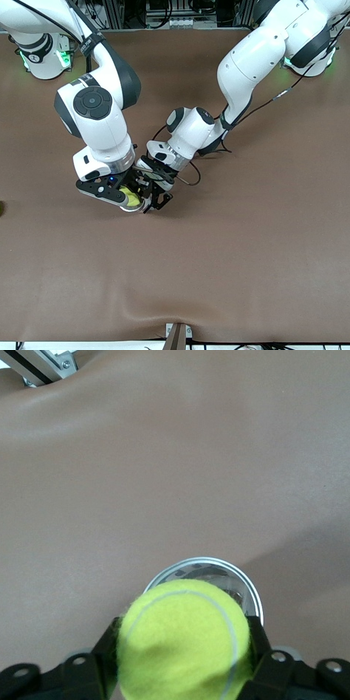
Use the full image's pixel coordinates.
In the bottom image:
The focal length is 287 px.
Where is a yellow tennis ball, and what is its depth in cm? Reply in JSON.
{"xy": [183, 640], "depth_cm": 11.3}
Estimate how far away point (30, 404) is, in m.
0.41
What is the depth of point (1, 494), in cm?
40.8
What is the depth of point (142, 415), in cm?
39.3
